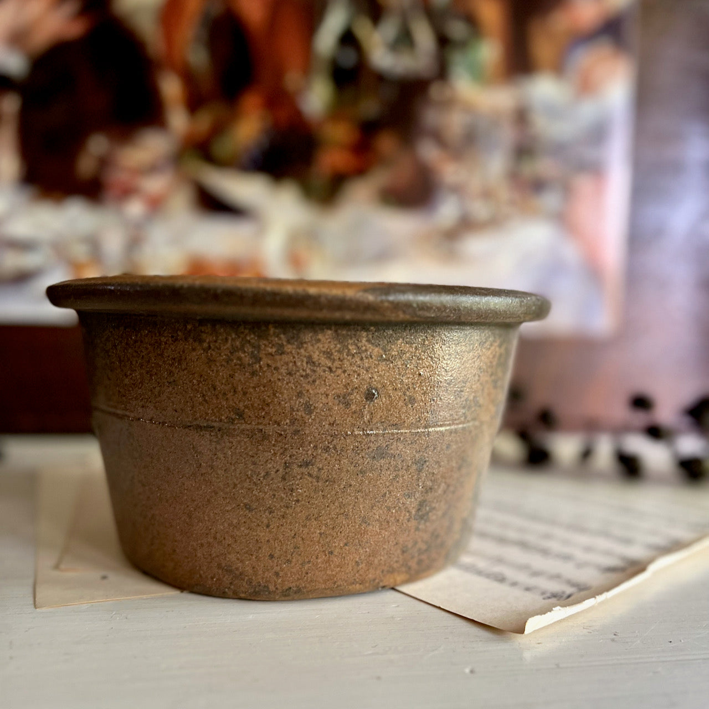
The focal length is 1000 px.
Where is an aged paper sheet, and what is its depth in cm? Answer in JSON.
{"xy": [81, 544], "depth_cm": 35.3}
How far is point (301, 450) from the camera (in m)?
0.287
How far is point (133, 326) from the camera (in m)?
0.292
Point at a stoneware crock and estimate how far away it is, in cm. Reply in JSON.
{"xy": [292, 425], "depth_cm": 28.5}
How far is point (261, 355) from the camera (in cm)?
27.9
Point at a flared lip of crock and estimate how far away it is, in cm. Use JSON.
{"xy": [295, 300], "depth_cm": 26.7}
